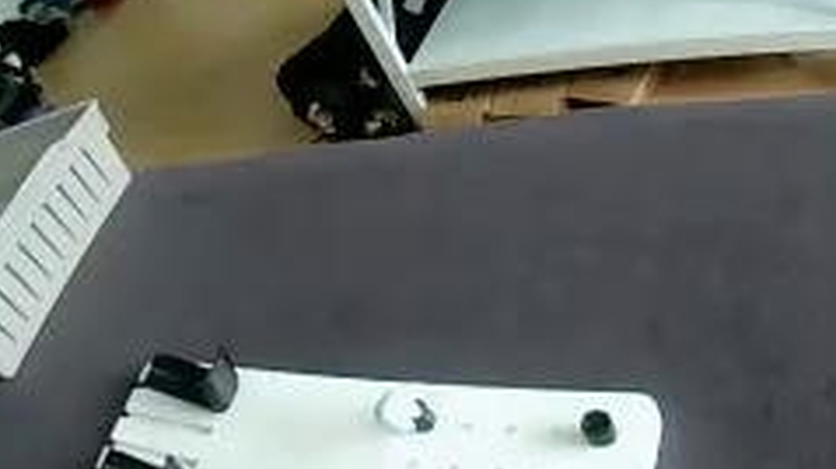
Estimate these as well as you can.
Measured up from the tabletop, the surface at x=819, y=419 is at 0.0 inches.
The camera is 10.5 inches above the tabletop.
